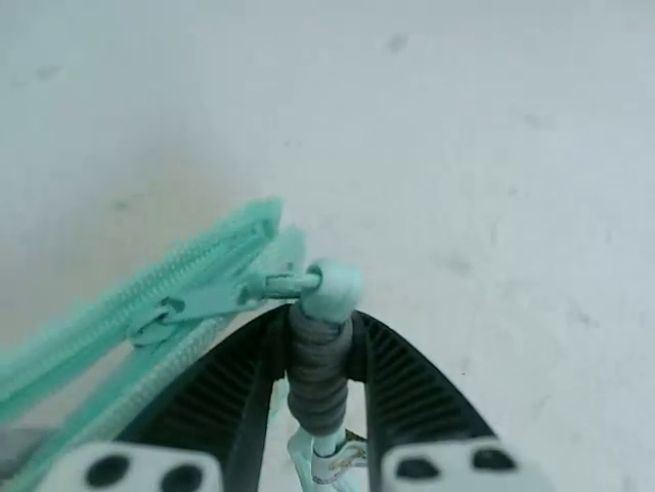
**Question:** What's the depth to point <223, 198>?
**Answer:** Around 0.308 m

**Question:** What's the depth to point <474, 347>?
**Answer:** Around 0.289 m

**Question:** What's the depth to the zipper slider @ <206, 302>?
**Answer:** Around 0.136 m

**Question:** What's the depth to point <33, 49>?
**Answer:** Around 0.330 m

